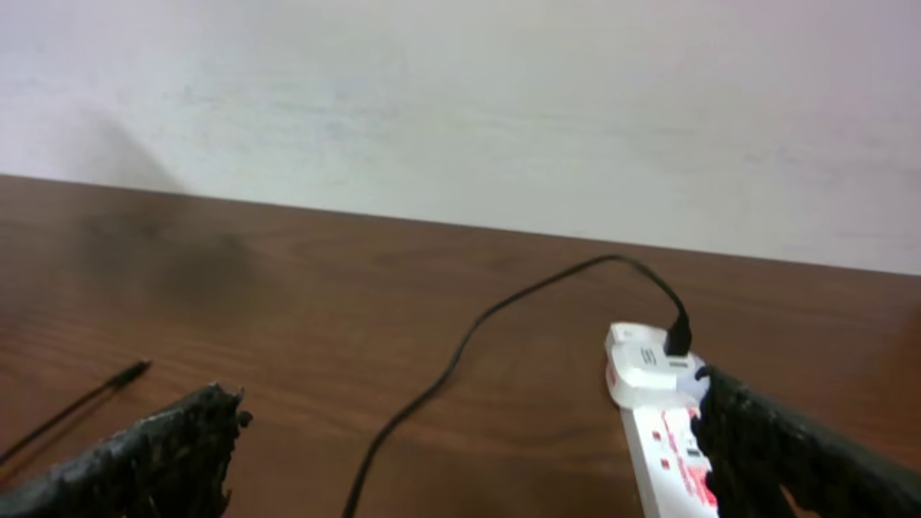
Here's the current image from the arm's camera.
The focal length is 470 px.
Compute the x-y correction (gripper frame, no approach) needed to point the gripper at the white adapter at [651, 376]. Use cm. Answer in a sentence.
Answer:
It's 14.2cm right and 15.0cm down.
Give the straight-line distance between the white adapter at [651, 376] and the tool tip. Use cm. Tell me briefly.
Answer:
About 28.9cm straight-line.
